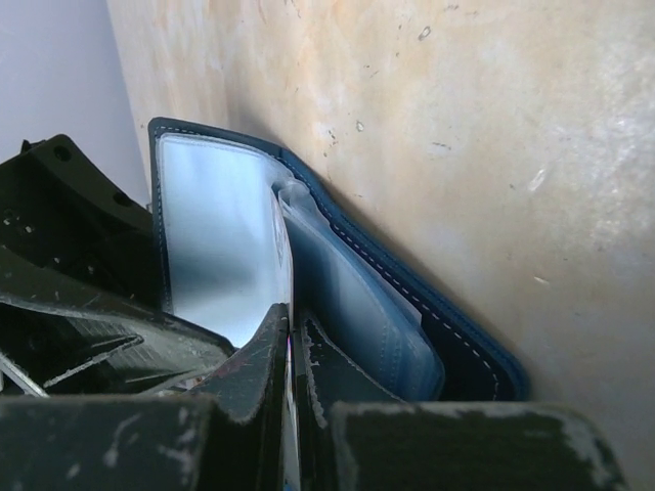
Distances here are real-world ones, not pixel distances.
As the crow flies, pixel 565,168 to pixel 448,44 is 2.9 centimetres.
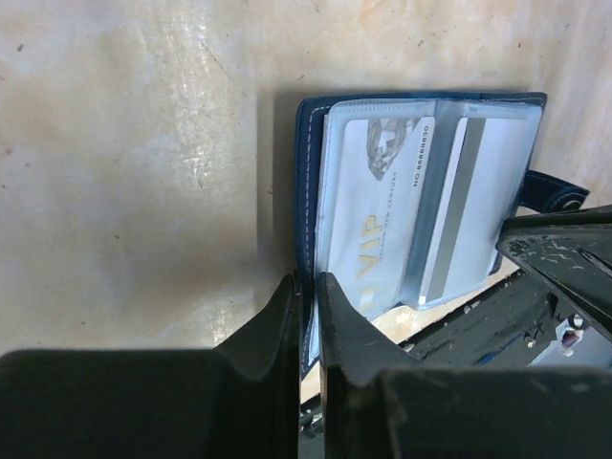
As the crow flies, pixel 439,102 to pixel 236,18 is 8.7 centimetres.
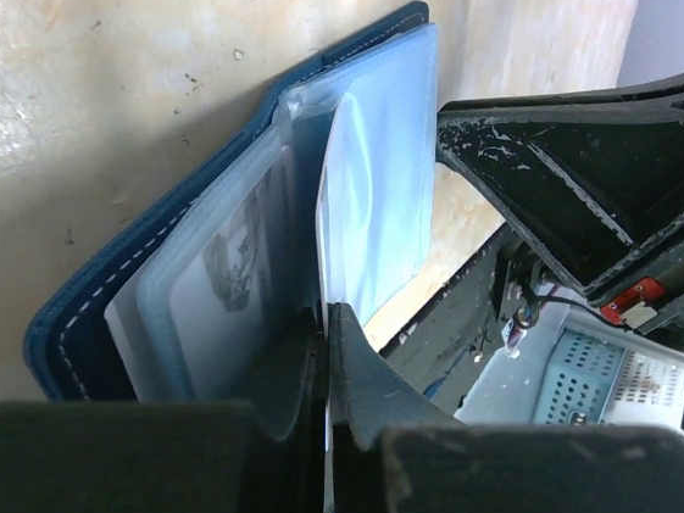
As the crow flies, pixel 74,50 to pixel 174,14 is 2.2 centimetres.
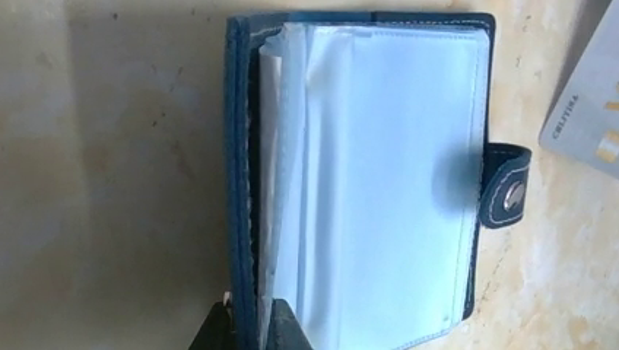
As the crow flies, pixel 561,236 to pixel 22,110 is 25.3 centimetres.
